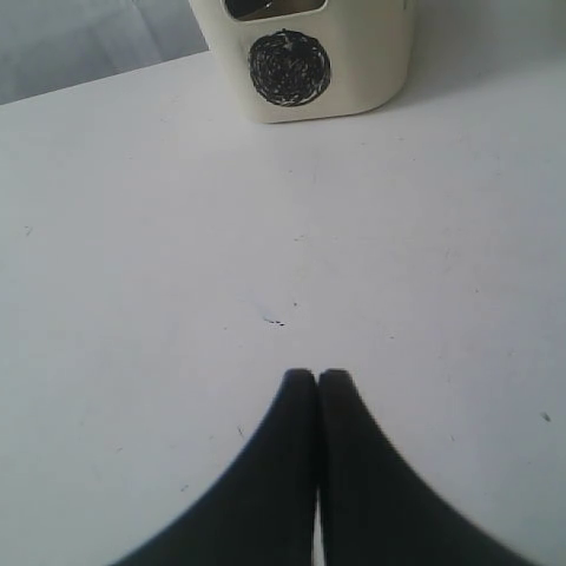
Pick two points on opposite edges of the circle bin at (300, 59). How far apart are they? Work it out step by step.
Actual span ≈ 15.3 cm
Edges: (219, 61), (408, 61)
Apparent span = 408 − 219 = 189 px
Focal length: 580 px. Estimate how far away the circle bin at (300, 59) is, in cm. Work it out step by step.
Depth = focal length × actual span / apparent span = 580 × 15.3 / 189 = 47.0 cm
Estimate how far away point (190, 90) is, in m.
0.608
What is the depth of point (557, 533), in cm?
21.3
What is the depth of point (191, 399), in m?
0.299
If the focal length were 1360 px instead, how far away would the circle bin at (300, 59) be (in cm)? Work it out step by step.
Depth = focal length × actual span / apparent span = 1360 × 15.3 / 189 = 110.1 cm
